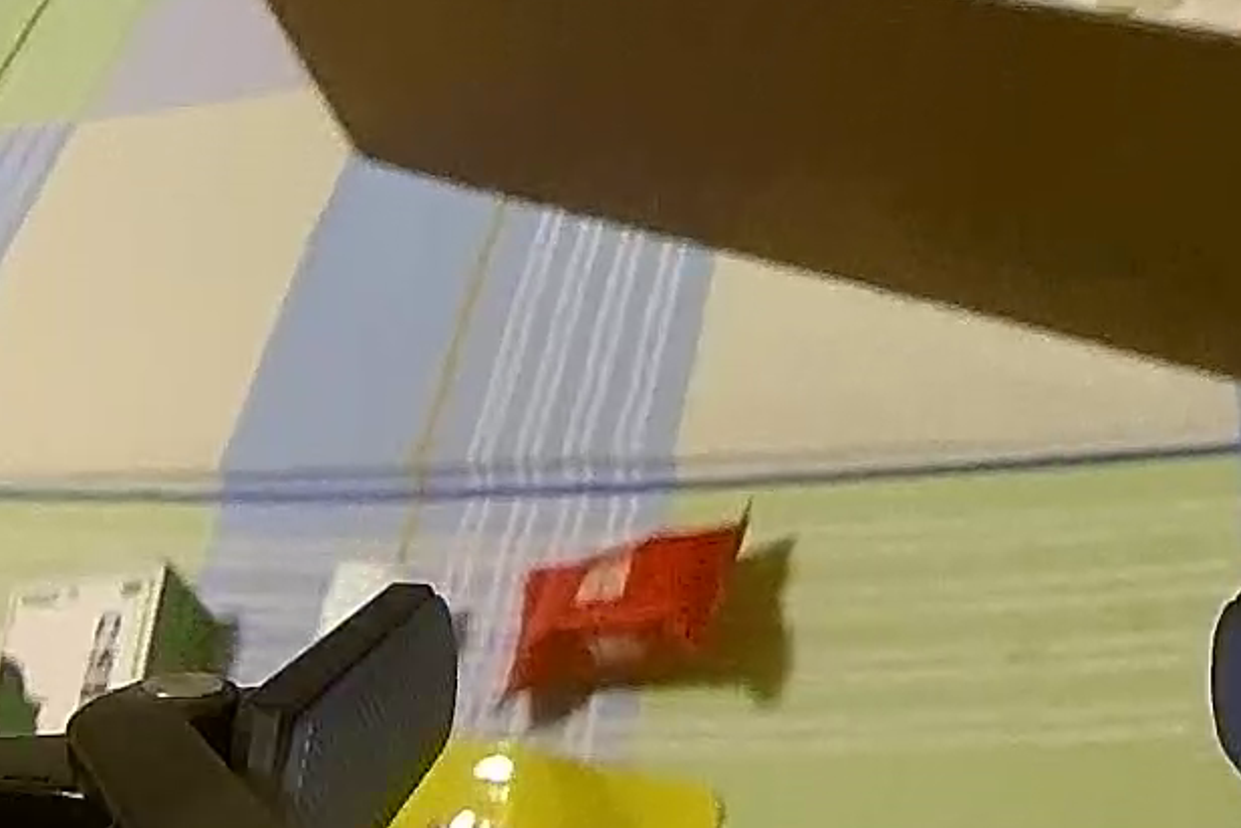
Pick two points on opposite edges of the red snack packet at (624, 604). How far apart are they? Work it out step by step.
Real size ≈ 3.0 cm
Edge pixels: (610, 551), (643, 671)
Size in the image = √((643 − 610)² + (671 − 551)²) = 124 px
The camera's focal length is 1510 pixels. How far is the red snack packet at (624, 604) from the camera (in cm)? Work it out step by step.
Distance from the camera = focal length × real size ÷ size in the image = 1510 × 3.0 ÷ 124 = 36.5 cm
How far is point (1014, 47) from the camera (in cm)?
31.5
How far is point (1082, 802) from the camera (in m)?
0.32
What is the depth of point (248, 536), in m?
0.41
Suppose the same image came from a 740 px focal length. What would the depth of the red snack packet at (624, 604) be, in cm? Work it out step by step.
Distance from the camera = focal length × real size ÷ size in the image = 740 × 3.0 ÷ 124 = 17.9 cm
